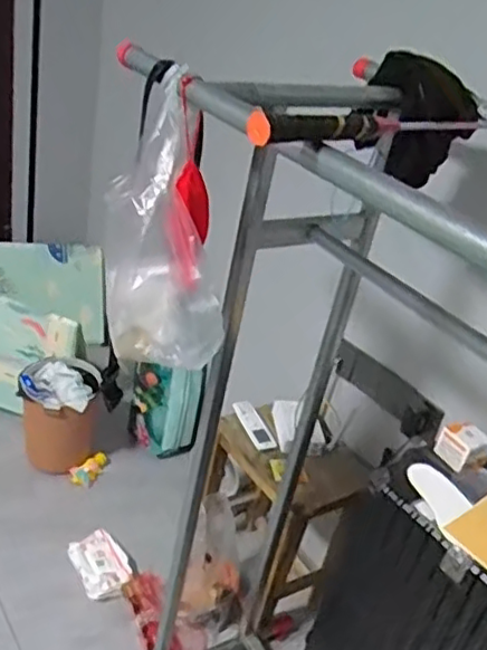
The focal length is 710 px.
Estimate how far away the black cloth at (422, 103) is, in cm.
112.4
